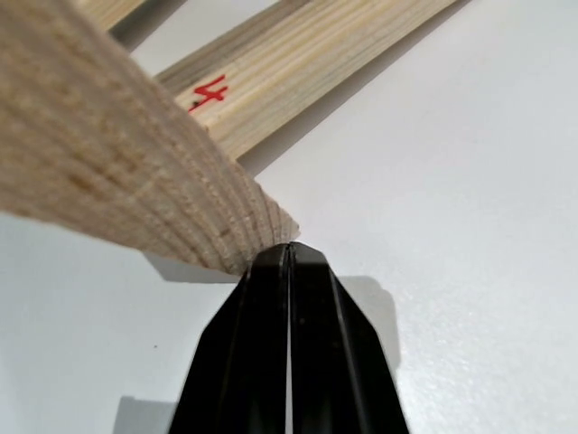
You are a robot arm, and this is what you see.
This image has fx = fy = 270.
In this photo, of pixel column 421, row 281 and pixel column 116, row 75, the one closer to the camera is pixel column 116, row 75.
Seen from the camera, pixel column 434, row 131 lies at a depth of 0.113m.
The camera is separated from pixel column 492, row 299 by 0.088m.
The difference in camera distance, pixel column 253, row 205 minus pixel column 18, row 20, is 0.047m.
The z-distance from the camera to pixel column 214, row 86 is 0.104m.
